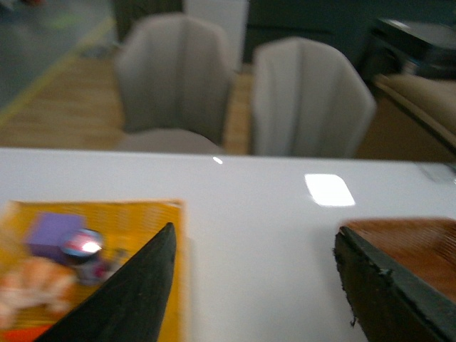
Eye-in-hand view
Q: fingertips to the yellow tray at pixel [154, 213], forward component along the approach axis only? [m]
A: 0.287 meters from the fingertips.
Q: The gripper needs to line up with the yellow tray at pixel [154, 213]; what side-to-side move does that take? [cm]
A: Approximately 12.6 centimeters to the left.
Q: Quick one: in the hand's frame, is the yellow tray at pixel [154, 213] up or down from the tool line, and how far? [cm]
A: Shift 21.2 centimeters down.
